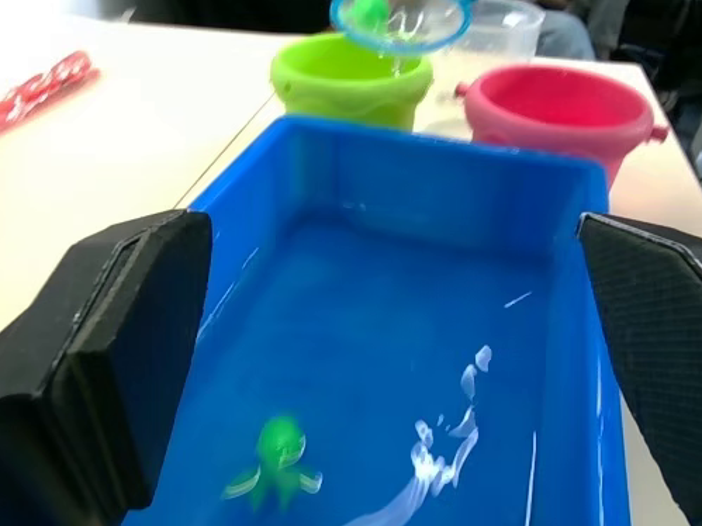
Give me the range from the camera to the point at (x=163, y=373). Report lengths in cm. 7.4 cm.
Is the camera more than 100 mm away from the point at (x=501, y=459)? Yes.
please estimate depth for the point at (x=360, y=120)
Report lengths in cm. 34.7 cm.
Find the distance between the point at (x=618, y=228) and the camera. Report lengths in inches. 3.4 in.
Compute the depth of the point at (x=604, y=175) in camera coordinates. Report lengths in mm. 285 mm.
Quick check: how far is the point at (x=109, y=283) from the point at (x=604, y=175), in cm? 27.8 cm.
